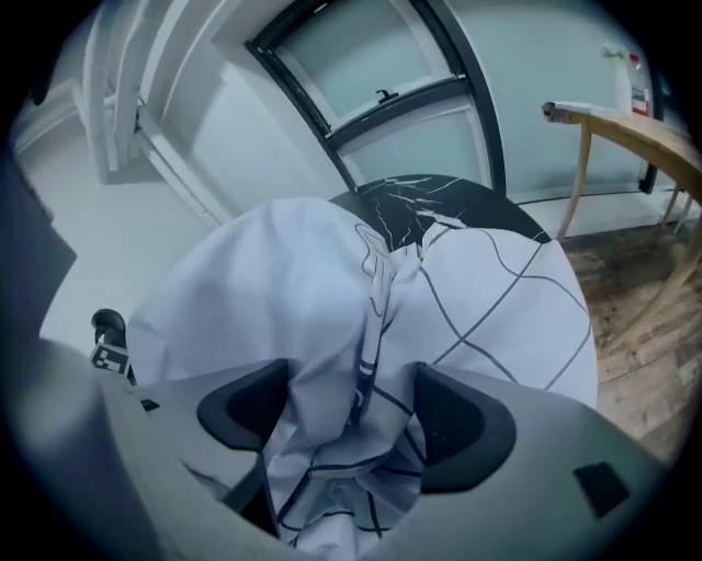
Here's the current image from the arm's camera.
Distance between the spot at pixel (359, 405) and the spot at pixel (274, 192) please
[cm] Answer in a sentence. The distance of the spot at pixel (359, 405) from the spot at pixel (274, 192) is about 110.2 cm.
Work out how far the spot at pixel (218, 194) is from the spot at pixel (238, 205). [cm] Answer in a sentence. The segment joining the spot at pixel (218, 194) and the spot at pixel (238, 205) has a length of 19.2 cm.
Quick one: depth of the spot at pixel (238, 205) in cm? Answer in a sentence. In camera coordinates, the spot at pixel (238, 205) has a depth of 100.1 cm.
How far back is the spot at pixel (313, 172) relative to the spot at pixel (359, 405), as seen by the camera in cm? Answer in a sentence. Relative to the camera, the spot at pixel (313, 172) is deeper than the spot at pixel (359, 405) by 66.5 cm.
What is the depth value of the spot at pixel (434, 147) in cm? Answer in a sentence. Along the camera's viewing axis, the spot at pixel (434, 147) is 75.0 cm out.
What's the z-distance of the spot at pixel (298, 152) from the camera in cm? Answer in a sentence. The distance from the camera to the spot at pixel (298, 152) is 67.2 cm.
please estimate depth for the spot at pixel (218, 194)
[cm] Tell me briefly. The depth of the spot at pixel (218, 194) is 94.7 cm.
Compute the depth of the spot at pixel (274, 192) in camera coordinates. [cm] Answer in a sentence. The distance from the camera to the spot at pixel (274, 192) is 88.3 cm.
